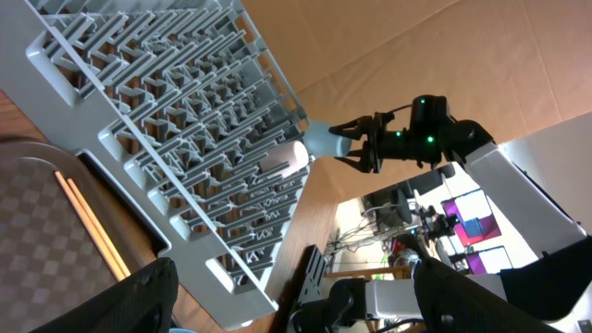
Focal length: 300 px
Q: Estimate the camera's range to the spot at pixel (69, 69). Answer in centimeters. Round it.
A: Estimated at 37 centimeters.
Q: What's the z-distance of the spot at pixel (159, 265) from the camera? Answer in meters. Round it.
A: Its depth is about 0.08 meters.
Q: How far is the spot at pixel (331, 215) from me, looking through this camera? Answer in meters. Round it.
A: It's roughly 0.93 meters from the lens.
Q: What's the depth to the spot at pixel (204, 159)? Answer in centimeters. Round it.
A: Around 50 centimeters.
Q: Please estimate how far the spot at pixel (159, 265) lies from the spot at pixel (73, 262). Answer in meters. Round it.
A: It comes to 0.29 meters.
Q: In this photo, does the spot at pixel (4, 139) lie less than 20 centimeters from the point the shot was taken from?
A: no
